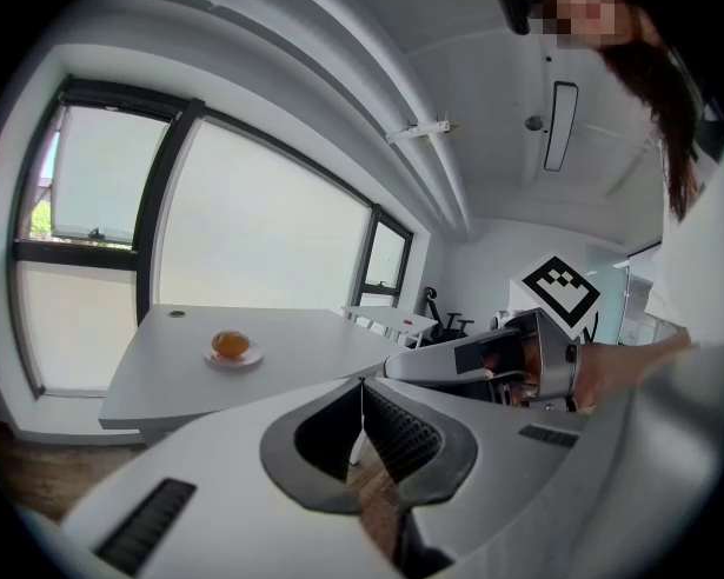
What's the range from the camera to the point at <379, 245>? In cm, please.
197.6
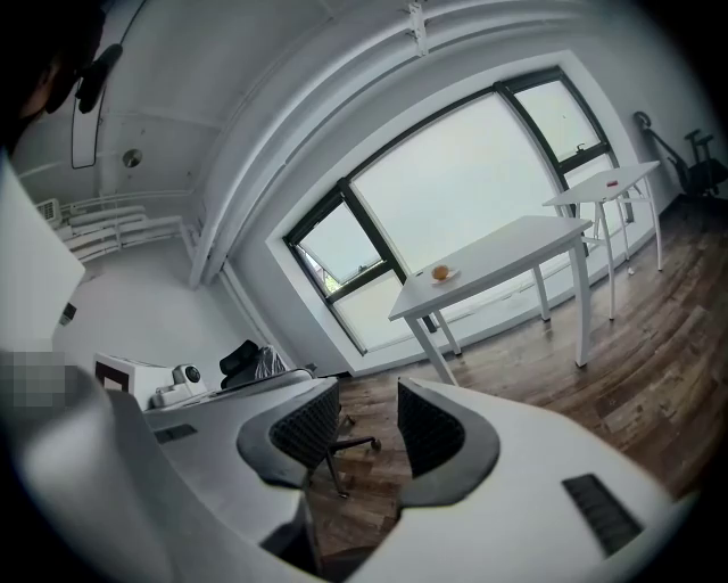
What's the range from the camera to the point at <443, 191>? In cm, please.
122.8
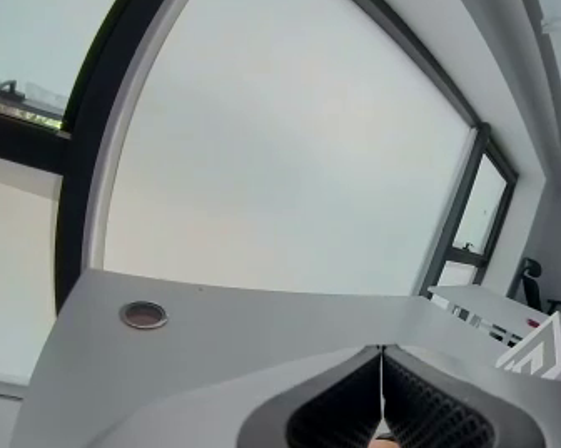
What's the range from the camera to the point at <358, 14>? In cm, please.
76.1
